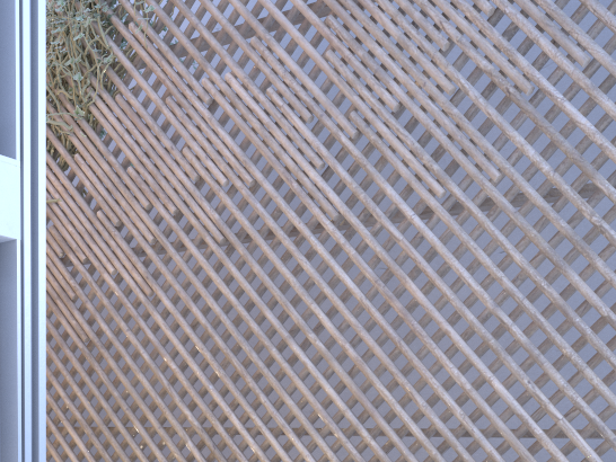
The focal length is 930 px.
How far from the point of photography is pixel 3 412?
2157 millimetres

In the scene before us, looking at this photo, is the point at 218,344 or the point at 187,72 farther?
the point at 187,72

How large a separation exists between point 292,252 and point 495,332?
34.7 inches

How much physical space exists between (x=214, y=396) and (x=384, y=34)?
1410mm

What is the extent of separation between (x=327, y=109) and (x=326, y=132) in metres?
1.62

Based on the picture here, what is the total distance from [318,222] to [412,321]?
62cm

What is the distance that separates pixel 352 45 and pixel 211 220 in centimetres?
81

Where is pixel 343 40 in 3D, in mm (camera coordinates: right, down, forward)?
(116, -626, 3969)

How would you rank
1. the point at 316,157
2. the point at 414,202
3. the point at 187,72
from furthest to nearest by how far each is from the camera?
the point at 414,202 > the point at 187,72 > the point at 316,157

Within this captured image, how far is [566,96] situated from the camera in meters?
3.53

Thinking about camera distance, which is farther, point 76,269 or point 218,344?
point 76,269

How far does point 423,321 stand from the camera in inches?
142

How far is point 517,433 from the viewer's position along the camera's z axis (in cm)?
331

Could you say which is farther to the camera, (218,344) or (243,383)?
(243,383)

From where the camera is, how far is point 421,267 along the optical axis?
3.59 m

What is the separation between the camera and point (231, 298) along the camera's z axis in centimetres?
400

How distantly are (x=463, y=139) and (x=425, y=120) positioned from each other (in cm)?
17

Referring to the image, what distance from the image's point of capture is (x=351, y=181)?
3.82 m

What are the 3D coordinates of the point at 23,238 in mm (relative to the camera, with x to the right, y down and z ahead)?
(-638, 8, 2228)

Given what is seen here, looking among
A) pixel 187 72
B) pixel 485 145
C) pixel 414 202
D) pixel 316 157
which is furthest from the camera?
pixel 414 202

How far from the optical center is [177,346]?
410 cm

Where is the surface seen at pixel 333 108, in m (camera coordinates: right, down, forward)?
(0.09, -0.41, 3.93)

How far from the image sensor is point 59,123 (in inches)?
182
